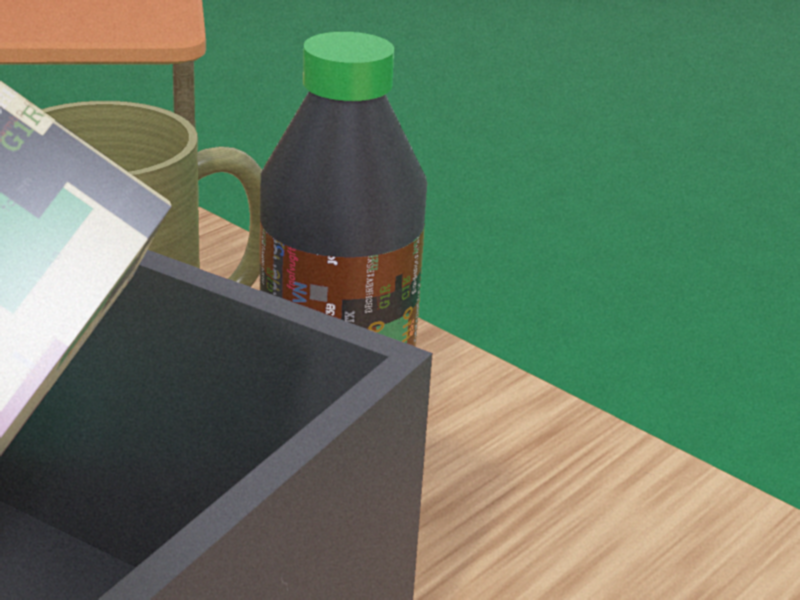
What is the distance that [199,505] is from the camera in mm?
424

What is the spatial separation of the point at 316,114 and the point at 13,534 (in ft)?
0.577

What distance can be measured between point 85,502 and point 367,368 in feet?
0.463

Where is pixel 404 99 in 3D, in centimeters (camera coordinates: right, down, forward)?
(1.0, -42.7, 291.2)

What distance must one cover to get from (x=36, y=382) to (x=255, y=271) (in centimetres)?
31.3

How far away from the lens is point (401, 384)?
0.349 meters

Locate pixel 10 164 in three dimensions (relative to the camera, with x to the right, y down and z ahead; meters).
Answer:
(-0.074, -0.026, 0.261)

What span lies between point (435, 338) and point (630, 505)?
5.17 inches

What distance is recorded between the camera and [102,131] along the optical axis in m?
0.538

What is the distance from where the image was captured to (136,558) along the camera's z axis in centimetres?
45.2

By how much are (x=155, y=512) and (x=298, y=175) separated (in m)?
0.119

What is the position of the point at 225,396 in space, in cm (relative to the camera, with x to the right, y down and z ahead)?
(-5.1, 2.8, 39.7)

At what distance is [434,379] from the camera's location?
56.9cm

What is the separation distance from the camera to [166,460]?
42.3 centimetres

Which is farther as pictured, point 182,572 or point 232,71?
point 232,71

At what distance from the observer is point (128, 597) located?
27.4 cm

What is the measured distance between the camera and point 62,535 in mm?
466

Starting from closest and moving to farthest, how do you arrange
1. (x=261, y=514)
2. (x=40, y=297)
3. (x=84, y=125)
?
(x=40, y=297) → (x=261, y=514) → (x=84, y=125)

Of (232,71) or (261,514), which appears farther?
(232,71)

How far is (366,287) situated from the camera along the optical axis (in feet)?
1.531

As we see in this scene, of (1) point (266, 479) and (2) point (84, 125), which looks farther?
(2) point (84, 125)

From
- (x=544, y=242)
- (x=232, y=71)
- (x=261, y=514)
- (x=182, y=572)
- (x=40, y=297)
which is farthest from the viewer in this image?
(x=232, y=71)

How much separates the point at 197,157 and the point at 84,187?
24.9cm
